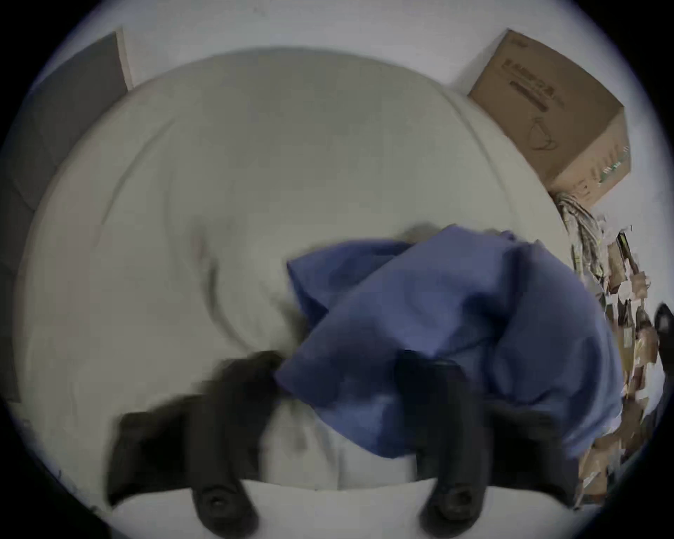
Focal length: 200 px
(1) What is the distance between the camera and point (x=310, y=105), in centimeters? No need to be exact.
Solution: Close to 20 cm.
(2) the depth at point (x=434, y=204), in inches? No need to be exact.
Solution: Depth: 7 in.
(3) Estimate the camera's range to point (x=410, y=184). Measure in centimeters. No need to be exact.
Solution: Approximately 17 cm.
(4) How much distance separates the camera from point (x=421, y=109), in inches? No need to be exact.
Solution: 11 in from the camera.
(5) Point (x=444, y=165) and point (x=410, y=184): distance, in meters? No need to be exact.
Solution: approx 0.08 m
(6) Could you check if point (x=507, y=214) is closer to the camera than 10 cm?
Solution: No
